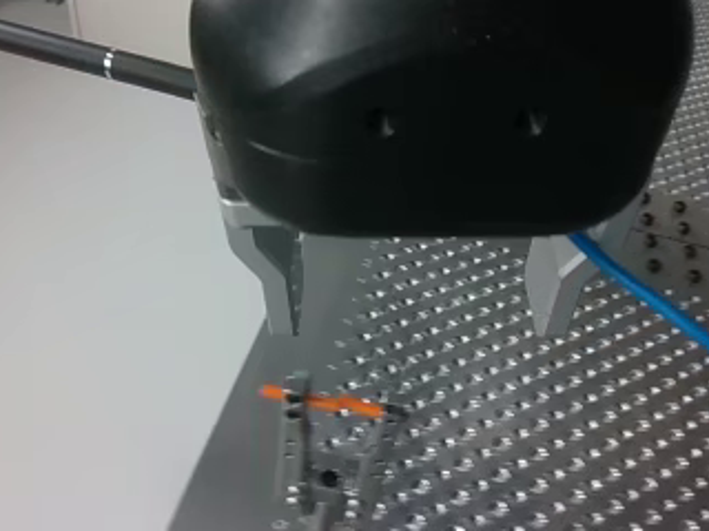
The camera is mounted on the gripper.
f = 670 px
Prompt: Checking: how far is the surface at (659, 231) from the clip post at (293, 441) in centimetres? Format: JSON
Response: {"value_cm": 44.3}

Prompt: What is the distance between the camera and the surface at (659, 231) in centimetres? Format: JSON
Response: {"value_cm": 53.9}

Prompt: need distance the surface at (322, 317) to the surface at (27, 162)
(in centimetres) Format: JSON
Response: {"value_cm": 125.2}

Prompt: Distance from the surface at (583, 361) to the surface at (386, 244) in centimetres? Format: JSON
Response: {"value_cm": 15.6}

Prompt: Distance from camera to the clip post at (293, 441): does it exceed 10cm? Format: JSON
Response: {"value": true}

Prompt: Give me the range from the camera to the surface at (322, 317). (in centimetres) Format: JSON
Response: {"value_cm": 42.3}

